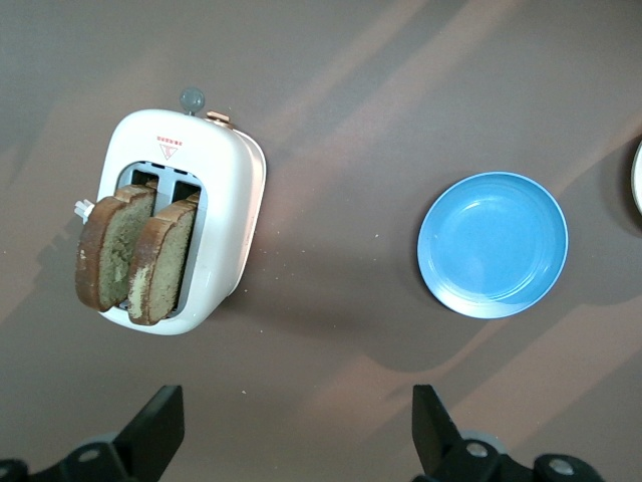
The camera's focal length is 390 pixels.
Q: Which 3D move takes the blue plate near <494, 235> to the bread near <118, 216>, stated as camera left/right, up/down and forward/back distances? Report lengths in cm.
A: 40.5 cm to the left, 1.1 cm up, 21.2 cm back
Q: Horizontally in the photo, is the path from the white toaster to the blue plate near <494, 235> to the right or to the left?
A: Right
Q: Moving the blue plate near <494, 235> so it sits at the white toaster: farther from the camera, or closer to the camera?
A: Closer
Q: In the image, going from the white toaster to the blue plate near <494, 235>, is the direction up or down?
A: Down
